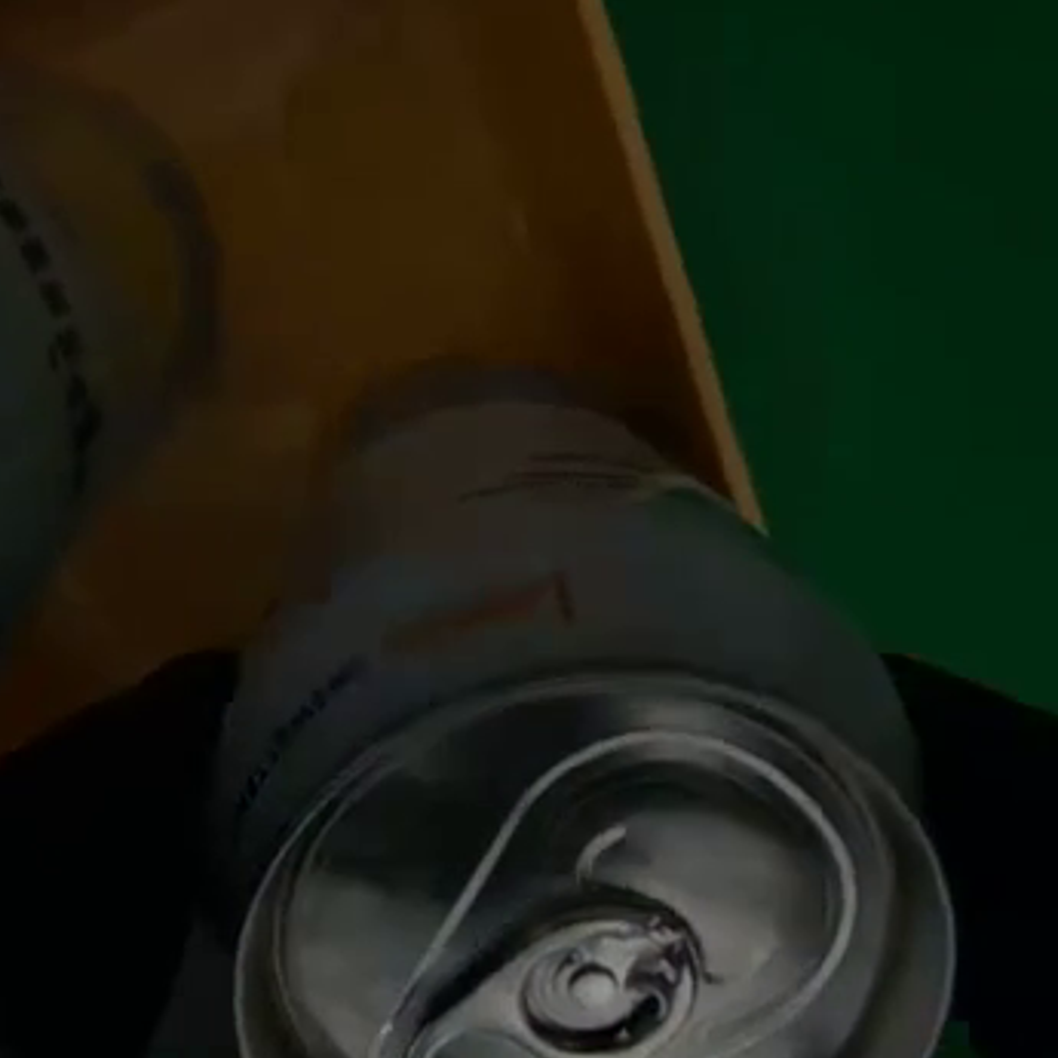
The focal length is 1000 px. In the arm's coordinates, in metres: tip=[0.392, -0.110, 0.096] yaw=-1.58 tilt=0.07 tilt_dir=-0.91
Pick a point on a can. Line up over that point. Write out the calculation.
Can: at (575, 854)
Where the gripper would land: (528, 701)
Error right in the image ≈ -0.002 m
Error up in the image ≈ 0.007 m, after correcting for the viewing angle (in raw pixels, the point is below the landing spot)
Image right, in the arm's axes = (cos(yaw), sin(yaw)) = (cos(-1.58), sin(-1.58)) = (-0.009, -1.000)
Image up, in the arm's axes = (-sin(yaw), cos(yaw)) = (1.000, -0.009)
Move = error right × image right + error up × image up = -0.002 × (-0.009, -1.000) + 0.007 × (1.000, -0.009) = (0.007, 0.002) m
Goal = tip + move = (0.392, -0.110) + (0.007, 0.002) = (0.399, -0.108) m
Length of the move = √(0.007² + 0.002²) = 0.007 m
Lined up before moving (within 0.02 m)? 0.007 < 0.02, so yes
